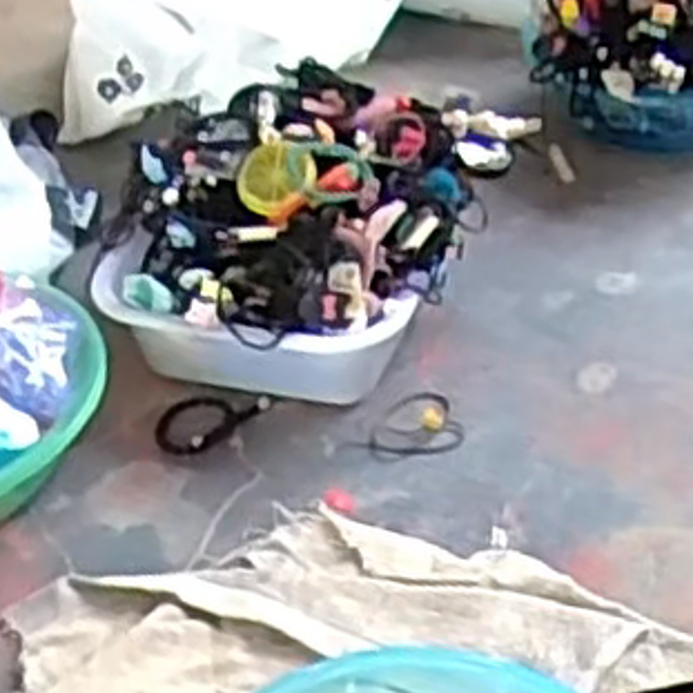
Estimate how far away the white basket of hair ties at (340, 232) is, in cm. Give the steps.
Edges: (131, 159), (463, 247)
Real size ≈ 23.3 cm
Size in the image = sqrt((463 - 131)^2 + (247 - 159)^2) = 343 px
Focal length ≈ 1430 px
Distance = focal length * real size / size in the image = 1430 * 23.3 / 343 = 97.1 cm
